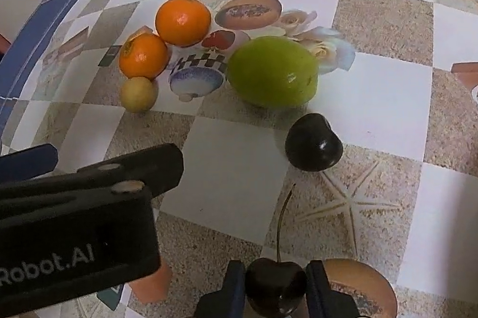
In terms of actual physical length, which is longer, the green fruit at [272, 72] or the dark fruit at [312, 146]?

The green fruit.

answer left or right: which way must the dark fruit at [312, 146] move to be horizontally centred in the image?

Left.

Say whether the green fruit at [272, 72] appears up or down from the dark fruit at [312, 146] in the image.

Up.

